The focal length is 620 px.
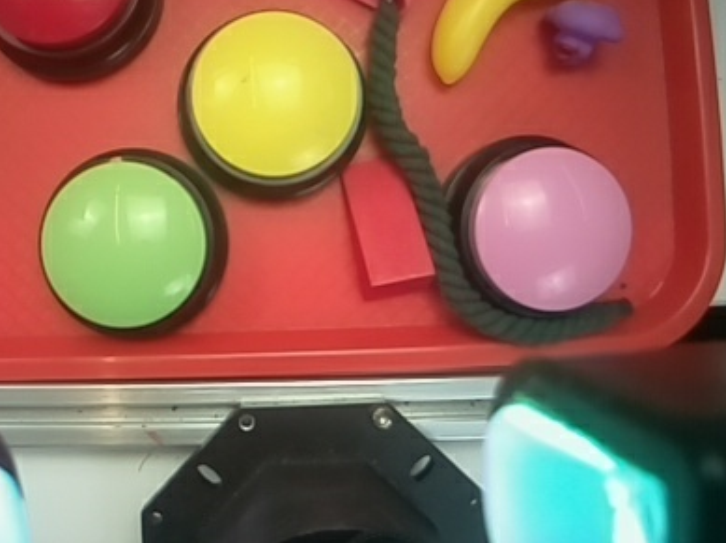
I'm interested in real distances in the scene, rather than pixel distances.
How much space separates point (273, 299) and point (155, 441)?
89mm

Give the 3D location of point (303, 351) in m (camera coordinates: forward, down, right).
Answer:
(0.288, 0.037, -0.027)

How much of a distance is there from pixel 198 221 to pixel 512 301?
140mm

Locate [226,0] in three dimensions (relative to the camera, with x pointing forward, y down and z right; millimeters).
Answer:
(291, -134, -65)

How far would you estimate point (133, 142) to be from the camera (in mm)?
285

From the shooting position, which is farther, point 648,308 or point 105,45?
point 648,308

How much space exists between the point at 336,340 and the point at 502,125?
0.131m

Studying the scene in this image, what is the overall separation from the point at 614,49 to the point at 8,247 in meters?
0.317

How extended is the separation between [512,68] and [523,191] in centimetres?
7.4

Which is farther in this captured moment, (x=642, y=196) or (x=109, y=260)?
(x=642, y=196)

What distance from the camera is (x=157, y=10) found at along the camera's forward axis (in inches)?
10.97

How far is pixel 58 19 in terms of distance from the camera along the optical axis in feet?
0.820

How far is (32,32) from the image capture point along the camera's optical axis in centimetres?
25.1

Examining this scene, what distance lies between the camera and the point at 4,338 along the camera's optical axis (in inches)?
10.91

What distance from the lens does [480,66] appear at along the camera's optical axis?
0.305 metres

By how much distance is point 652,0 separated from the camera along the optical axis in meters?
0.321

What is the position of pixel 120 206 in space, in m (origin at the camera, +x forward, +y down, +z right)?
(0.250, -0.027, -0.102)

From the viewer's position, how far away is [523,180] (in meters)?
0.274

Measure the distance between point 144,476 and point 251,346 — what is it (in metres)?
0.083

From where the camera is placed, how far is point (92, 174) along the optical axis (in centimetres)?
25.1
